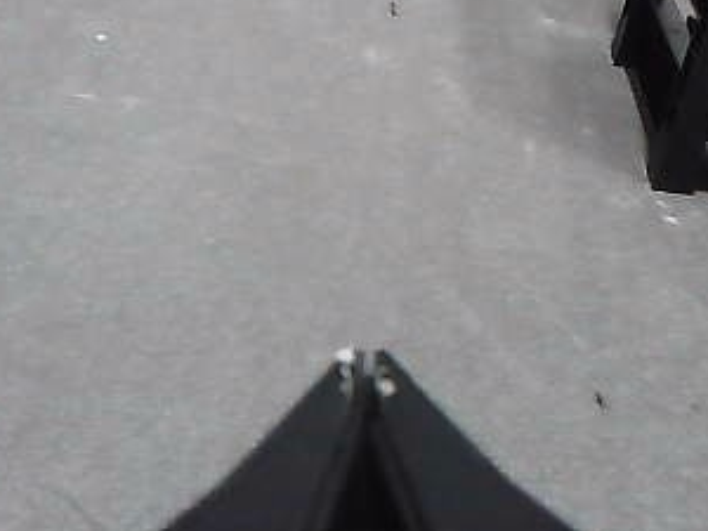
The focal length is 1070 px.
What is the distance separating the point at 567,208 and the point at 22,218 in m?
0.19

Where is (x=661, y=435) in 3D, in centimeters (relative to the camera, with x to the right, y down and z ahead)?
(8.6, 4.7, 30.6)

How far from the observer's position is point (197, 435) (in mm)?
282

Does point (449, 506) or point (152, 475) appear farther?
point (152, 475)

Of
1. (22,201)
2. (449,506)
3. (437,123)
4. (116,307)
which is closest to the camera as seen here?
(449,506)

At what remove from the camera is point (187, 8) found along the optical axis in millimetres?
483

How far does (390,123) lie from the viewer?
42.4 cm

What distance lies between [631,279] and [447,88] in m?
0.13

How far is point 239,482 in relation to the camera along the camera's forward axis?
98mm

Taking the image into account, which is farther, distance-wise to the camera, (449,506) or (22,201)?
(22,201)

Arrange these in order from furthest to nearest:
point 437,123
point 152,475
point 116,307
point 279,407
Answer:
1. point 437,123
2. point 116,307
3. point 279,407
4. point 152,475

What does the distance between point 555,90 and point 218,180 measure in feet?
0.56

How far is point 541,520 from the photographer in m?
0.09

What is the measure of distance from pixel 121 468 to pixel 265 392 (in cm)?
4.5

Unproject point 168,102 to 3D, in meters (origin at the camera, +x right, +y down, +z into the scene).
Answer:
(-0.072, -0.063, 0.414)

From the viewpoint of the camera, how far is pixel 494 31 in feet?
1.67

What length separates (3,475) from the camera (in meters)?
0.26

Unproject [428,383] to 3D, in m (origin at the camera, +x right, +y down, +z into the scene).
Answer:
(0.021, 0.033, 0.309)

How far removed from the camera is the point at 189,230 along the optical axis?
1.149ft

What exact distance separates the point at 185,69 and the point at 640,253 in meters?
0.20

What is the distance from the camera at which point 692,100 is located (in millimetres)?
394

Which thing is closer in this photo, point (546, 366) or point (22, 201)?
point (546, 366)

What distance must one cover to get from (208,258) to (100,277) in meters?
0.03
